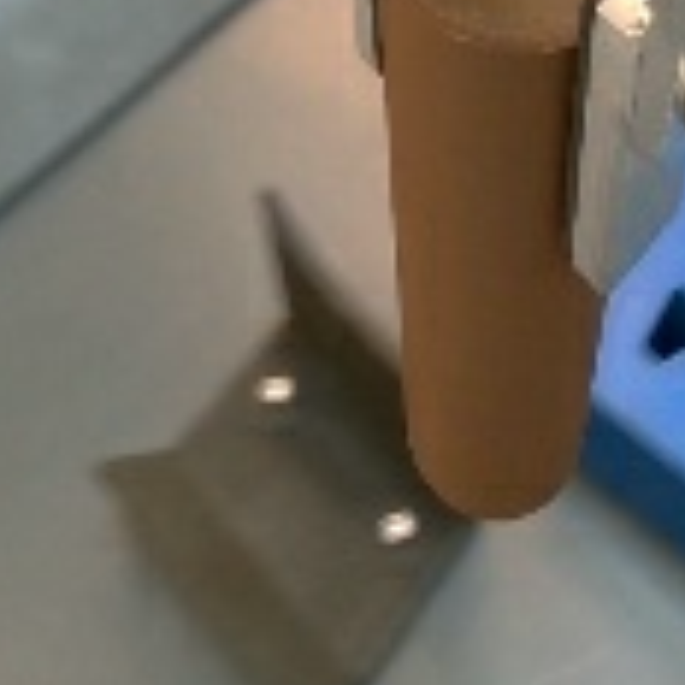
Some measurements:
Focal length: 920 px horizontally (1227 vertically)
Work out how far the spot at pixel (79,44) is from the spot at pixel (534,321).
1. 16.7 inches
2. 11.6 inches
1
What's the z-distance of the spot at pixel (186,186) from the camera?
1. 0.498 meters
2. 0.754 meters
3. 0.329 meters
1
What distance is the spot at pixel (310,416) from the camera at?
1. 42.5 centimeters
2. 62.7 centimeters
1
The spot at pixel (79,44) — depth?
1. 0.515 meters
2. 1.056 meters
1
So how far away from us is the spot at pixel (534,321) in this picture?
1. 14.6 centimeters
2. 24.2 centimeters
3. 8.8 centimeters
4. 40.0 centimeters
1
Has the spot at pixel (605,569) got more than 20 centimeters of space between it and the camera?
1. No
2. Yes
2
